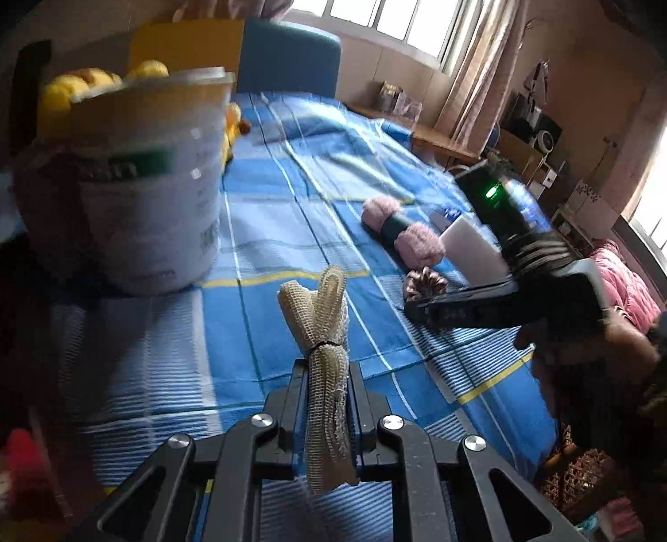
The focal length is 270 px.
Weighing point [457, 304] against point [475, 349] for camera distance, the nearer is point [457, 304].
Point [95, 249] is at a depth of 16.3 centimeters.
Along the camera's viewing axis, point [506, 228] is 13.2 centimeters out.
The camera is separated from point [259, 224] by 28.9 centimeters.
